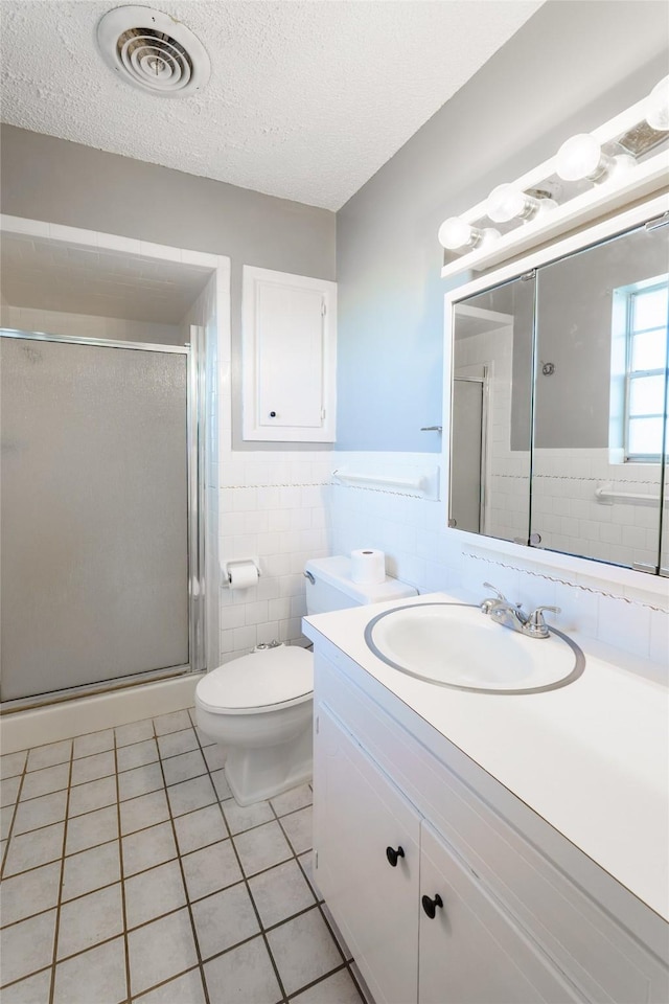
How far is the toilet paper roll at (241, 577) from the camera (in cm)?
218.0
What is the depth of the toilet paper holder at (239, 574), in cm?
221.1
